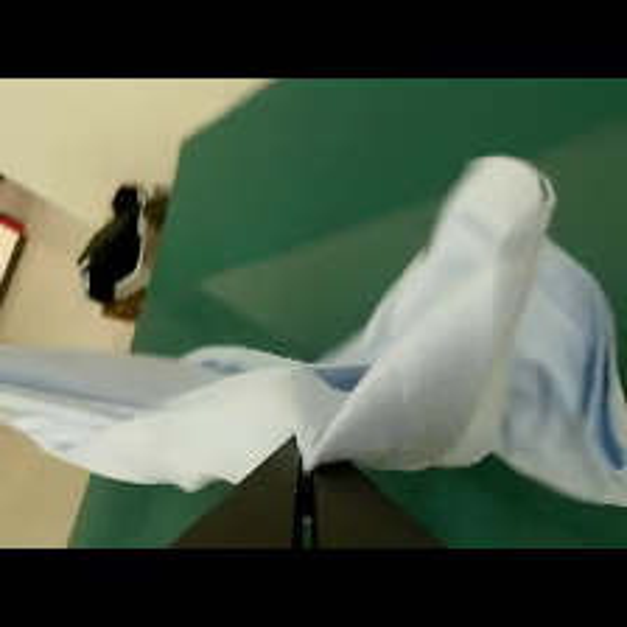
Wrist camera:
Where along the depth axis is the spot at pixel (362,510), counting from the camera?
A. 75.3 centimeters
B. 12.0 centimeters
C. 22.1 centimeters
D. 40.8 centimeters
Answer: B
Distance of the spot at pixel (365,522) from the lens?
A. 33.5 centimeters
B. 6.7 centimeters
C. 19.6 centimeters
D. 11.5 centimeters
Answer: D
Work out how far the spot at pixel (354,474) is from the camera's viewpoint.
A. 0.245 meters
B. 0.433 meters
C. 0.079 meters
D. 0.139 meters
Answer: D
